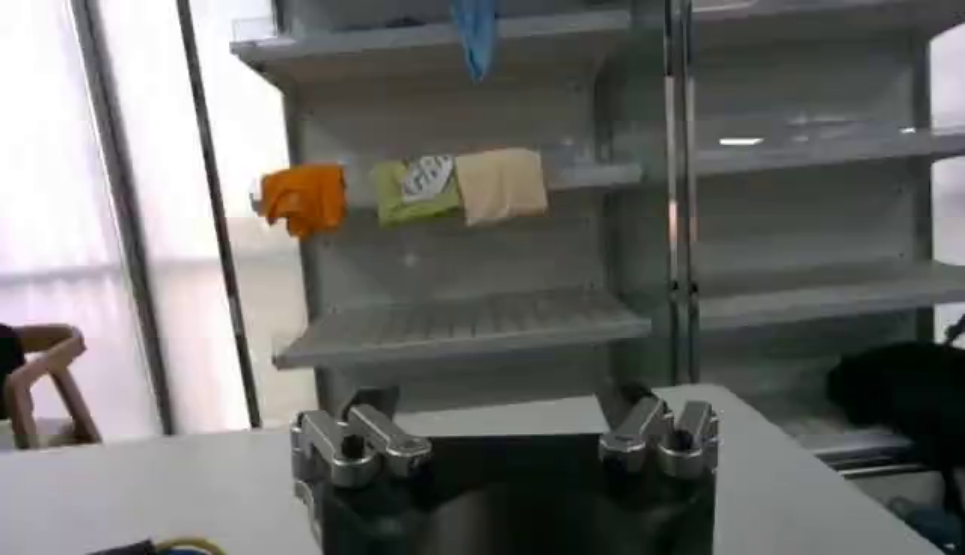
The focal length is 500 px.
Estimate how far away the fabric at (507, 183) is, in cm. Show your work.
True span ≈ 18.7 cm
Edges: (460, 191), (542, 178)
Span in the image = sqrt((542 - 460)^2 + (191 - 178)^2) = 83 px
Distance from the camera = focal length * true span / span in the image = 500 * 18.7 / 83 = 112.7 cm
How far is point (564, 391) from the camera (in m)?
1.575
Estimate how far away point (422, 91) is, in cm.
147.7
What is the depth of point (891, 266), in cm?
148.1
